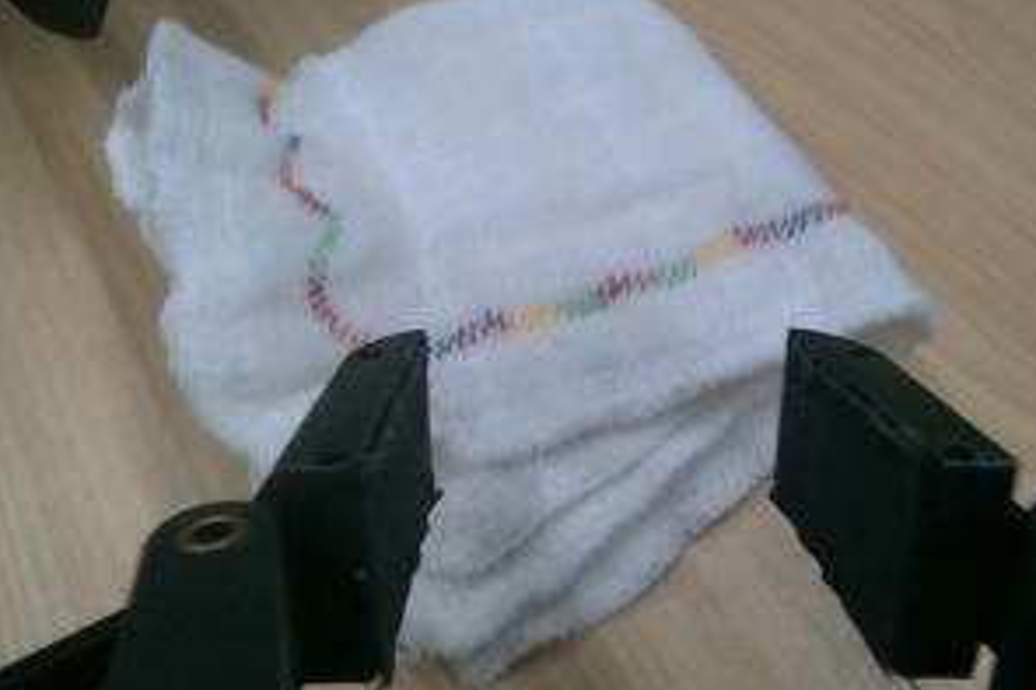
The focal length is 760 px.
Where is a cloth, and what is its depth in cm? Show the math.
Pixel: (509, 180)
Opposite edges: (299, 65), (709, 519)
Span in pixels = √((709 − 299)² + (519 − 65)²) = 612 px
Physical span ≈ 14.1 cm
Depth = focal length × physical span / span in pixels = 760 × 14.1 / 612 = 17.5 cm
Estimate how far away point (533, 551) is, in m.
0.147
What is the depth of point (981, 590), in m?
0.074
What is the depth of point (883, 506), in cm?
7.8
